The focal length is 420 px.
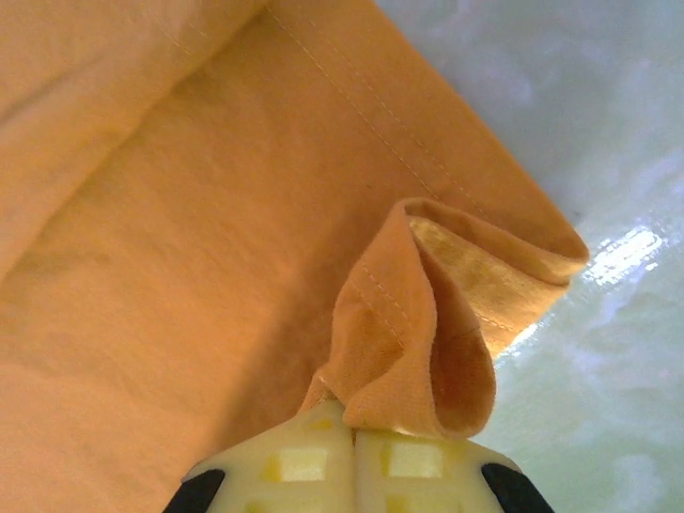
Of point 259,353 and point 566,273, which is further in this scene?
point 259,353

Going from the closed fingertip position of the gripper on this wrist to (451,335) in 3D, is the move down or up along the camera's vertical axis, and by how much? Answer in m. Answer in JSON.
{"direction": "up", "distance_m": 0.019}

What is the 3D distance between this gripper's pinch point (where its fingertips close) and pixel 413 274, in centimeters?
3.5

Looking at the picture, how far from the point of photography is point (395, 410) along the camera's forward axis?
7.6 centimetres

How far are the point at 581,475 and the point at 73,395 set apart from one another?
195 millimetres

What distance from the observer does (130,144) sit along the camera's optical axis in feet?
0.44

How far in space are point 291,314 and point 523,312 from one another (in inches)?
2.82

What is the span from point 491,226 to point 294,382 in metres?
0.09

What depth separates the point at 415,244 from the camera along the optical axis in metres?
0.10

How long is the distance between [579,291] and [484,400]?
5.1 cm

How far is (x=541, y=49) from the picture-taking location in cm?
10.0

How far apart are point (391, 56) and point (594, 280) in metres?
0.08

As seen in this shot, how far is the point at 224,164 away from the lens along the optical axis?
13.0 cm

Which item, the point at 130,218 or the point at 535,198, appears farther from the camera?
the point at 130,218

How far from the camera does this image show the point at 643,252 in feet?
0.36

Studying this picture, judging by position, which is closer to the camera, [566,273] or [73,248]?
[566,273]

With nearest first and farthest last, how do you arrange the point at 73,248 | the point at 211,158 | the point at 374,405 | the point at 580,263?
the point at 374,405 < the point at 580,263 < the point at 211,158 < the point at 73,248

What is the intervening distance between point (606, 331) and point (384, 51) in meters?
0.10

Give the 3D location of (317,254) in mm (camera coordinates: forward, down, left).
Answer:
(131, -1, 8)

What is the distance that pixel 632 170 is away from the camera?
0.342 feet

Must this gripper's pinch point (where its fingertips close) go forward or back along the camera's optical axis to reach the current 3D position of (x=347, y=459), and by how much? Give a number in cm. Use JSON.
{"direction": "back", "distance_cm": 2.7}

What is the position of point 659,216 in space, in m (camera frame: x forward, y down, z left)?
(0.106, -0.010, -0.081)

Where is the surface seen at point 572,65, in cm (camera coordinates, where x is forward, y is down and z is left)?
(10.0, -4.6, -5.5)

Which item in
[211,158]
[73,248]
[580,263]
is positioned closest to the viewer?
[580,263]

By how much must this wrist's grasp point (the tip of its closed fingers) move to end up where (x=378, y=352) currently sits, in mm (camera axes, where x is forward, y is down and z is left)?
(4, -14, -6)

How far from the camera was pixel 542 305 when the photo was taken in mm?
111

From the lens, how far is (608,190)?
4.21 inches
